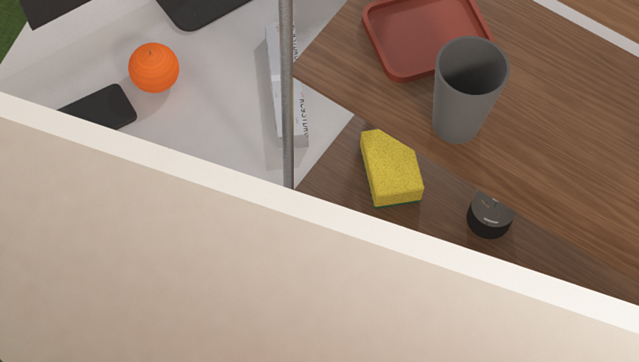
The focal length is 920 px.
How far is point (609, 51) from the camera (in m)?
1.000
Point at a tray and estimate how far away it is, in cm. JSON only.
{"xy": [418, 32], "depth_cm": 100.2}
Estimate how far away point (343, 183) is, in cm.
126.1
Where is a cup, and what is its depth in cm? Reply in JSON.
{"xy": [470, 76], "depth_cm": 92.1}
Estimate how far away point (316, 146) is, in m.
1.294
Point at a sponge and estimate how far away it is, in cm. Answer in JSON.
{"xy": [390, 170], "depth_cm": 122.6}
